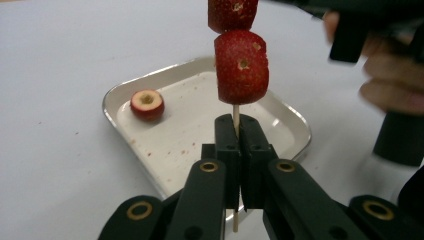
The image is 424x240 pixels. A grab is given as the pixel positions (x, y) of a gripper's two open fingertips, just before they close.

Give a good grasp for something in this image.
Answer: [[118, 112], [175, 109]]

